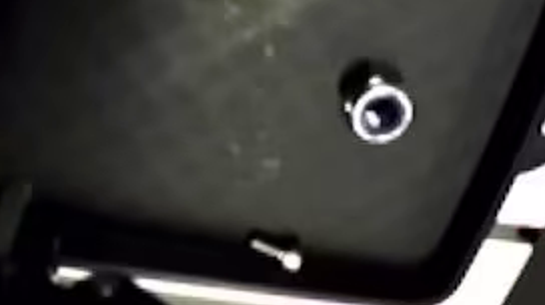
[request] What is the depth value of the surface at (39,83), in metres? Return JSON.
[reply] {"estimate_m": 0.211}
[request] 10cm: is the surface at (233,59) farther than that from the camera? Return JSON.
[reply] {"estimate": true}
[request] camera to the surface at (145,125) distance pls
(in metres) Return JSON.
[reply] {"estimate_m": 0.224}
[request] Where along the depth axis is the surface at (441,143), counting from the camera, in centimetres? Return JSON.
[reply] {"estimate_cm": 24.2}
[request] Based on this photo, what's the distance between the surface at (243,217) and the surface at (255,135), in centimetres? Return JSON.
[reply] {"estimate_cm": 3.1}
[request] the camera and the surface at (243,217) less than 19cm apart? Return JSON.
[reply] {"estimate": false}
